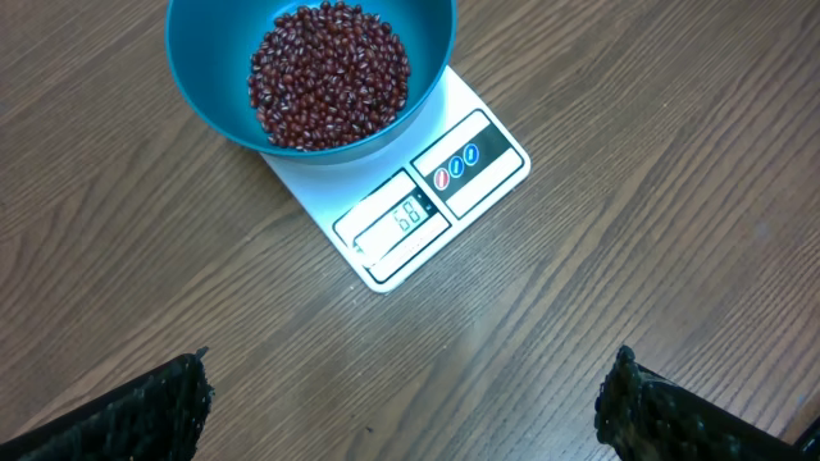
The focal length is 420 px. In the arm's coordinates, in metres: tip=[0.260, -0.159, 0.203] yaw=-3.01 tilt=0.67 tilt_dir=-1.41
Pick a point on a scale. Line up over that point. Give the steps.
Scale: at (391, 202)
Spot straight below the gripper: (415, 339)
Offset right in the image ~ -0.018 m
Offset up in the image ~ 0.095 m
Image right, in the arm's axes = (cos(yaw), sin(yaw)) = (cos(-3.01), sin(-3.01)) = (-0.991, -0.131)
Image up, in the arm's axes = (-sin(yaw), cos(yaw)) = (0.131, -0.991)
Move = offset right * image right + offset up * image up = -0.018 * (-0.991, -0.131) + 0.095 * (0.131, -0.991) = (0.030, -0.092) m
New position = tip + move = (0.260, -0.159) + (0.030, -0.092) = (0.290, -0.251) m
Length of the move = sqrt(0.030**2 + (-0.092)**2) = 0.097 m
Lined up before moving (within 0.02 m)? 0.097 >= 0.02, so no
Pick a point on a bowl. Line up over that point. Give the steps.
Bowl: at (214, 27)
Spot straight below the gripper: (415, 339)
Offset right in the image ~ -0.132 m
Offset up in the image ~ 0.198 m
Image right, in the arm's axes = (cos(yaw), sin(yaw)) = (cos(-3.01), sin(-3.01)) = (-0.991, -0.131)
Image up, in the arm's axes = (-sin(yaw), cos(yaw)) = (0.131, -0.991)
Move = offset right * image right + offset up * image up = -0.132 * (-0.991, -0.131) + 0.198 * (0.131, -0.991) = (0.157, -0.179) m
New position = tip + move = (0.260, -0.159) + (0.157, -0.179) = (0.417, -0.338) m
Length of the move = sqrt(0.157**2 + (-0.179)**2) = 0.238 m
Lined up before moving (within 0.02 m)? 0.238 >= 0.02, so no
